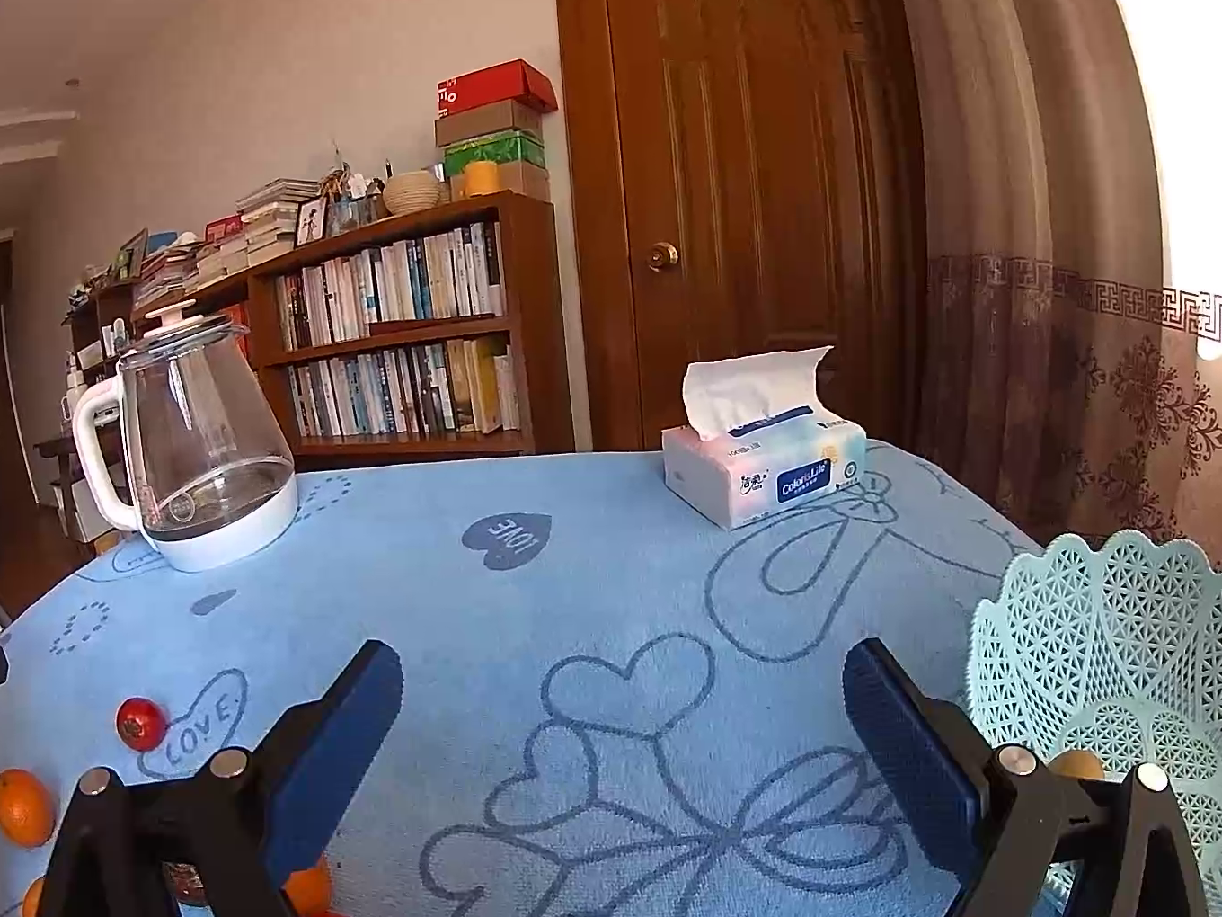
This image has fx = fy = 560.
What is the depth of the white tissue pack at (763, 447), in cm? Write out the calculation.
Actual span ≈ 10.8 cm
Opposite edges: (751, 356), (773, 513)
Apparent span = √((773 − 751)² + (513 − 356)²) = 159 px
Depth = focal length × actual span ÷ apparent span = 560 × 10.8 ÷ 159 = 38.0 cm
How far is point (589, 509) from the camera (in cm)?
40.1
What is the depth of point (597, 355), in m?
1.313
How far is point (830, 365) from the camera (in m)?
1.178
